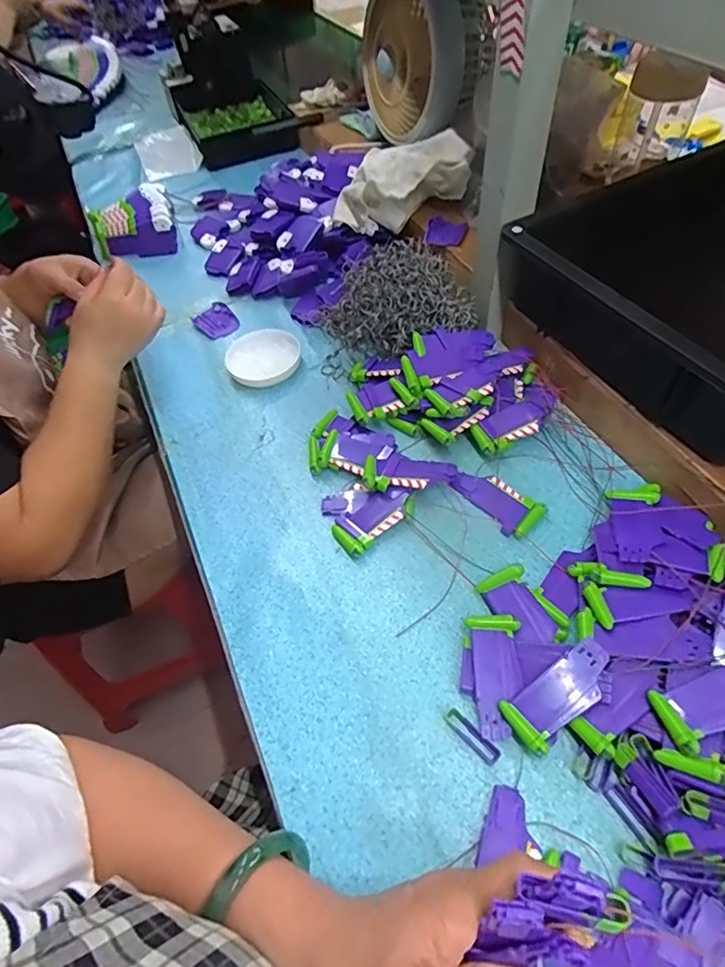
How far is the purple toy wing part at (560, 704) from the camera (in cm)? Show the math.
Edge pixels: (512, 730), (609, 657)
Physical size ≈ 9.0 cm
Apparent size = √((609 − 512)² + (730 − 657)²) = 121 px
Focal length ≈ 530 px
Depth = focal length × physical size ÷ apparent size = 530 × 9.0 ÷ 121 = 39.4 cm
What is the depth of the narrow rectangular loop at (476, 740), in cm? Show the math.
Edge pixels: (447, 712), (497, 761)
Physical size ≈ 5.2 cm
Apparent size = √((497 − 447)² + (761 − 712)²) = 70 px
Depth = focal length × physical size ÷ apparent size = 530 × 5.2 ÷ 70 = 39.4 cm
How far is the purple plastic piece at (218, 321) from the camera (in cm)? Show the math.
Edge pixels: (199, 332), (231, 310)
Physical size ≈ 5.3 cm
Apparent size = √((231 − 199)² + (332 − 310)²) = 39 px
Depth = focal length × physical size ÷ apparent size = 530 × 5.3 ÷ 39 = 72.0 cm
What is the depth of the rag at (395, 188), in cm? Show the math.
Edge pixels: (335, 205), (470, 171)
Physical size ≈ 18.7 cm
Apparent size = √((470 − 335)² + (205 − 171)²) = 139 px
Depth = focal length × physical size ÷ apparent size = 530 × 18.7 ÷ 139 = 71.3 cm
